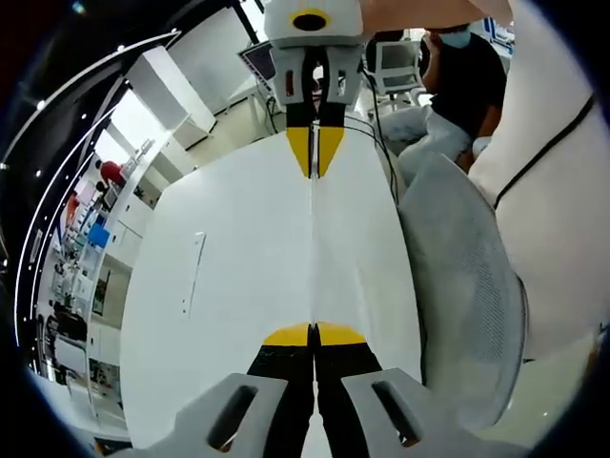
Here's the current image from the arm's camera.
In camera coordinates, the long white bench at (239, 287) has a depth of 45.8 cm.
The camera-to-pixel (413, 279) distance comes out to 35.4 cm.
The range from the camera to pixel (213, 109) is 386.3 cm.
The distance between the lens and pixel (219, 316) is 43.4 cm.
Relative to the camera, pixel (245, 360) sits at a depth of 35.7 cm.
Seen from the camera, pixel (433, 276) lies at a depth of 31.1 cm.
